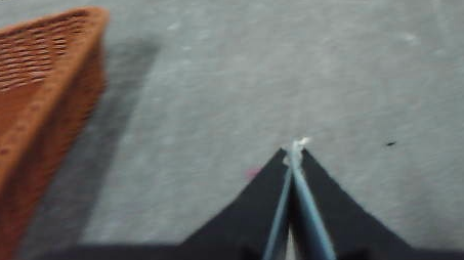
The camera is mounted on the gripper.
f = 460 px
Determine the axial distance between the fingertips and the wicker basket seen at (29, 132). Answer in centimetres.
Around 14.4 cm forward.
Is the wicker basket rightward of where the gripper currently is? Yes or no?
No
